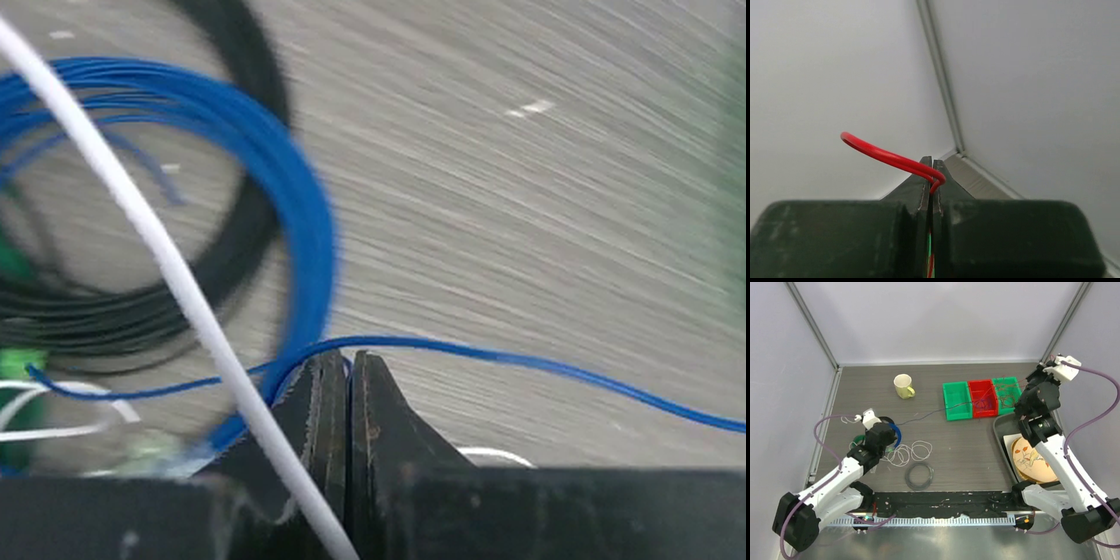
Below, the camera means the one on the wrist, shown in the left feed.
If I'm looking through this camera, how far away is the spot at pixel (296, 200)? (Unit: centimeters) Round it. 23
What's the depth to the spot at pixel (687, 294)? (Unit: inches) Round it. 13
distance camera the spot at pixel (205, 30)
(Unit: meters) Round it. 0.24
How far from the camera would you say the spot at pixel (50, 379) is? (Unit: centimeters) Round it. 21
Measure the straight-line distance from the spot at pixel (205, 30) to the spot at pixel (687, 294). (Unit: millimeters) 247
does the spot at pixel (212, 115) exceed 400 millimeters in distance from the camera No
